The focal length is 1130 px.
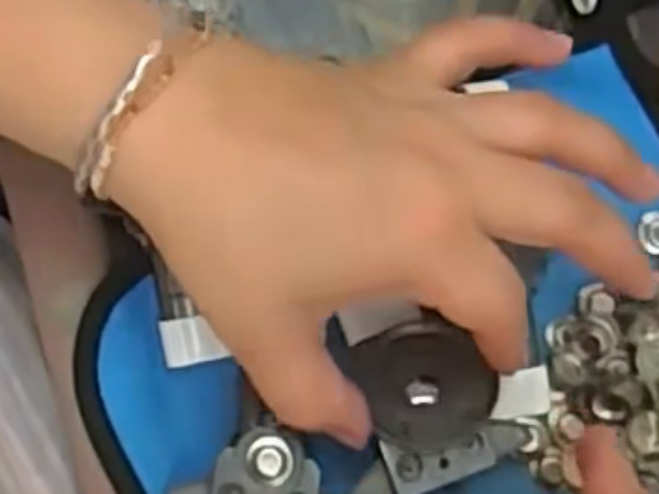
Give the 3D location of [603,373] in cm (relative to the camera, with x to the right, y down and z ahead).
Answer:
(8.9, 4.1, 37.5)

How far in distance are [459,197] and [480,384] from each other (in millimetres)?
73

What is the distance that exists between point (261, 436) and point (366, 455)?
3.5 centimetres

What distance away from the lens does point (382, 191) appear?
28.1cm

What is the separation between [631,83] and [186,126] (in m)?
0.183

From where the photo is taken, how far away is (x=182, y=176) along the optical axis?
0.917 feet

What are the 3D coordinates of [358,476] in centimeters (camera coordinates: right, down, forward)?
(0.9, 7.1, 36.0)

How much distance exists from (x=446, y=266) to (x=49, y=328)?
15.1 centimetres

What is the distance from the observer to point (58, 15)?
284mm

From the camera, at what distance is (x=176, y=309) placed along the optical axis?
0.364 meters

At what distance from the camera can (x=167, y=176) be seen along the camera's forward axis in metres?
0.279

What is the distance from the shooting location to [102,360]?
362 millimetres

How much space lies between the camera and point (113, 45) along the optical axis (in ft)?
0.929

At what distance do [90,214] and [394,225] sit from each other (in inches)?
4.99

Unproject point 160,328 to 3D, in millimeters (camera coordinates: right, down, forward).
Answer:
(-54, 26, 365)

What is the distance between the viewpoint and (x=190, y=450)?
36.7cm

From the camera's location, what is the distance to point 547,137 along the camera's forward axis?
310 mm
